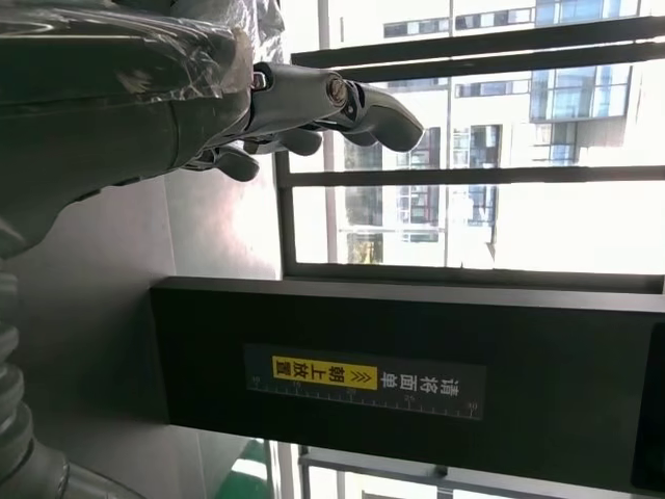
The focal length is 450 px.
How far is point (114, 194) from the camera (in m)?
0.372
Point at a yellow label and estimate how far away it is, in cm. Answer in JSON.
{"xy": [363, 378], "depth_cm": 36.7}
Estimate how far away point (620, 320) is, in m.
0.302
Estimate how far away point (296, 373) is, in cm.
38.4
